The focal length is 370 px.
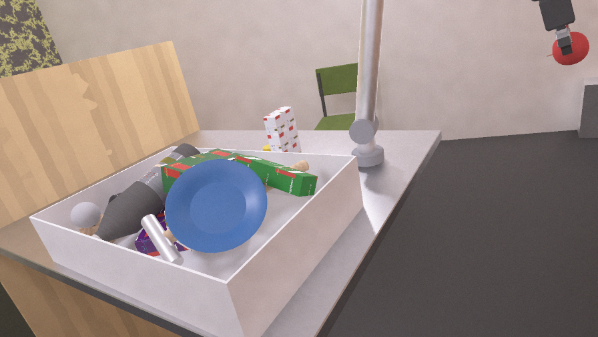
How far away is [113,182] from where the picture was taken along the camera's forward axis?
0.944 m

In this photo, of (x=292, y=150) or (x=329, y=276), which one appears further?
(x=292, y=150)

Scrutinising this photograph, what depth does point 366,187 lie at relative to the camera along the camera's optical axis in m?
0.876

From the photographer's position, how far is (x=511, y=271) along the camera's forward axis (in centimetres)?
171.6

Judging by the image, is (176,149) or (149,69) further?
(149,69)

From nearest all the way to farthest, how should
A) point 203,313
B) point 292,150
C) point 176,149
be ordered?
1. point 203,313
2. point 176,149
3. point 292,150

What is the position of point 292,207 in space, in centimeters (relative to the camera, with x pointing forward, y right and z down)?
(85.0, -1.5, 9.1)

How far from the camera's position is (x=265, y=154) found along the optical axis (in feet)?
2.918

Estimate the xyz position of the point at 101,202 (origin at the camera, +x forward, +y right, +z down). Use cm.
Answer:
(92.0, -49.8, 8.7)

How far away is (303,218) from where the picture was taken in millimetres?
601

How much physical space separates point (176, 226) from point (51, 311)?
0.928 meters

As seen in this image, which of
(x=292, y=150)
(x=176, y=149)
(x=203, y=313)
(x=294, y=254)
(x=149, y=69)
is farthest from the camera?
(x=149, y=69)

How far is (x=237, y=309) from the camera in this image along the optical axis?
0.482m

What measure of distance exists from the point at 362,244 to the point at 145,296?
0.395 metres

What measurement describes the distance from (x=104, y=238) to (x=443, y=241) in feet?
5.739

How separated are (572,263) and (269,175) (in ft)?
5.580

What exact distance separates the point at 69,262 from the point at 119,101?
0.764 meters

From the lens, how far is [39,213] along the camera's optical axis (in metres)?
0.808

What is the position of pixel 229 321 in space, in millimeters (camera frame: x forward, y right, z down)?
(502, -95, 210)

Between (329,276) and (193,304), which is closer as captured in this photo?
(193,304)

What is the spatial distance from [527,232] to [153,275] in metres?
2.001

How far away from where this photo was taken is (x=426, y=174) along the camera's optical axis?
2743 millimetres

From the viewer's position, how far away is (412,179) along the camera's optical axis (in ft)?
2.888
